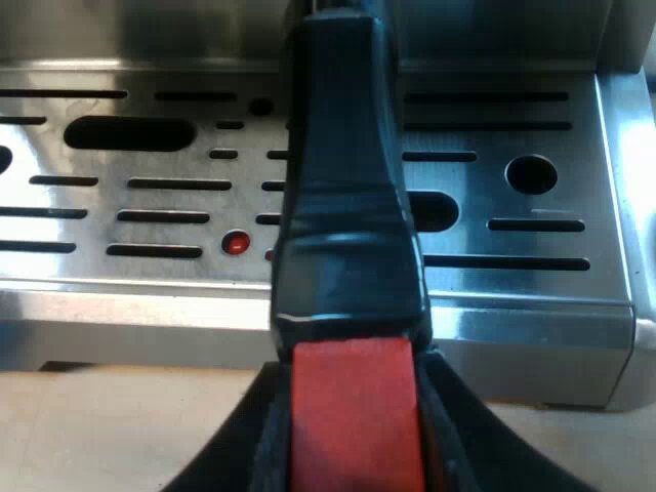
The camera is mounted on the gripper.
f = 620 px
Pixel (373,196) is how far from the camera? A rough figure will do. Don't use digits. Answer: Eleven centimetres.
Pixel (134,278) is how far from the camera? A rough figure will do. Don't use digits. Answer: Twenty-three centimetres.
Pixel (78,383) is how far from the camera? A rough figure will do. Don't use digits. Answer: Twenty-seven centimetres.
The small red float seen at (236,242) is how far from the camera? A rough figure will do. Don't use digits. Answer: Twenty-four centimetres.
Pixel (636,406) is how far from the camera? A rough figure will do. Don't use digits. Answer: Twenty-three centimetres.
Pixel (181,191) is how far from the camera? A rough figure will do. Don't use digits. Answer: Twenty-five centimetres.
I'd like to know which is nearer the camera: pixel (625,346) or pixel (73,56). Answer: Pixel (625,346).
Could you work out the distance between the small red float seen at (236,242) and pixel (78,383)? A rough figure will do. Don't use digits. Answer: Ten centimetres.
